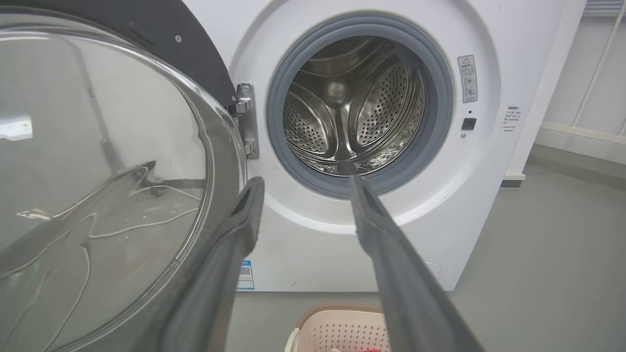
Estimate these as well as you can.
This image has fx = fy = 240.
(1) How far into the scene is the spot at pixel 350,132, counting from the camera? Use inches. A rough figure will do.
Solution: about 33 in
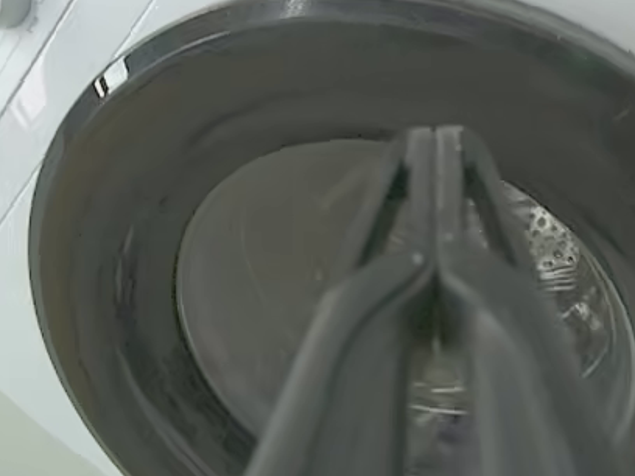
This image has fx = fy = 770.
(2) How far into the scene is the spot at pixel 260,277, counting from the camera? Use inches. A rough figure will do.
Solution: about 22 in
